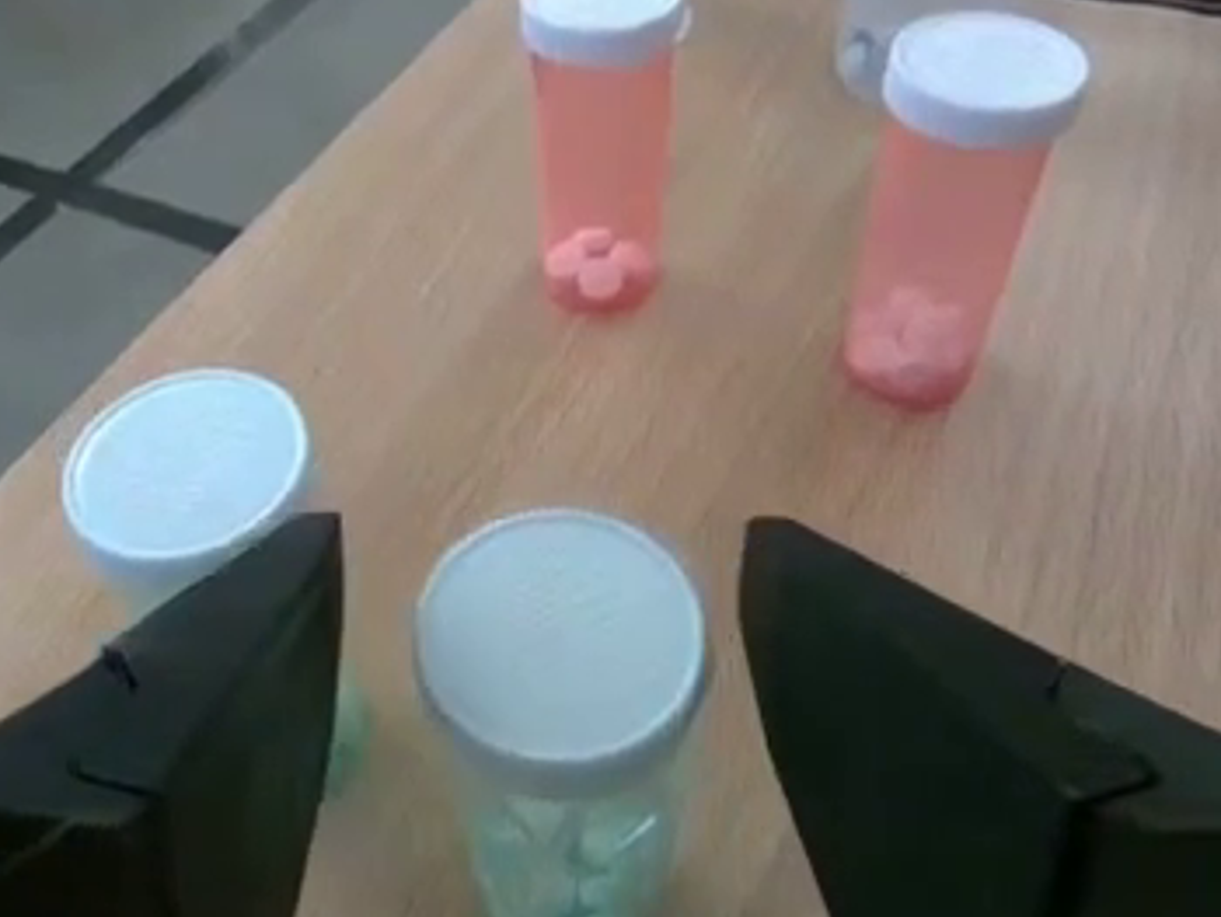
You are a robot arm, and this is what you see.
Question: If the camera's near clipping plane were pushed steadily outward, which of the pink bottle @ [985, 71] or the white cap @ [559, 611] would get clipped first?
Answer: the white cap

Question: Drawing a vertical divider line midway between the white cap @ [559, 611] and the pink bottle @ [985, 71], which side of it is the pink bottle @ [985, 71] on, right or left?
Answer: right

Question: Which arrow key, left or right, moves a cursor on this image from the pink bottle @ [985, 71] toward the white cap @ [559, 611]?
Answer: left

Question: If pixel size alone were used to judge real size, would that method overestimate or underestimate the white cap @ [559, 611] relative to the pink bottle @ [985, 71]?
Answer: overestimate

